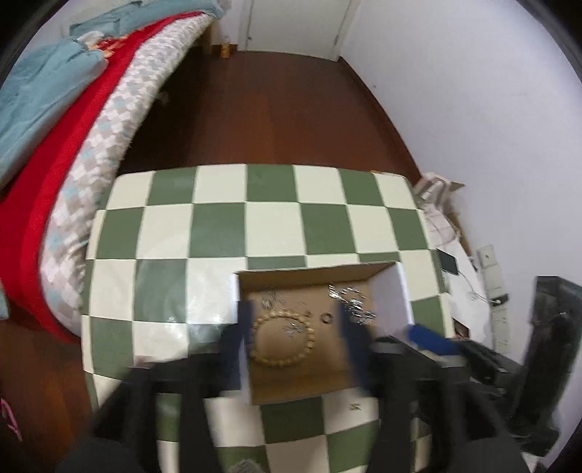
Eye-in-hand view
Operator: What's the depth of pixel (x=292, y=423) in this frame (cm)?
Robot: 20.6 centimetres.
Operator: Length of the straight line joining the checkered table at (x=218, y=226) and pixel (x=238, y=434) (cm)?
Robot: 26.8 centimetres.
Operator: I'm wondering how far pixel (x=457, y=158) is from pixel (x=389, y=155). Report lengths in cm.
Robot: 44.5 centimetres.
Operator: Pixel (x=389, y=155): less than 300 centimetres from camera? Reply YES or NO.
Robot: YES.
Operator: Determine whether pixel (x=161, y=294) is positioned at a distance of less than 10 centimetres from the camera. Reply YES or NO.
Robot: NO.
Operator: Which has the lower depth value, pixel (x=238, y=434) or the checkered table at (x=218, y=226)?
Robot: Pixel (x=238, y=434).
Operator: Checking: how far is pixel (x=180, y=247) from pixel (x=292, y=423) (cm)?
Robot: 26.0 centimetres.
Operator: Quick one: depth of pixel (x=457, y=158) (cm)?
Robot: 73.4 centimetres.
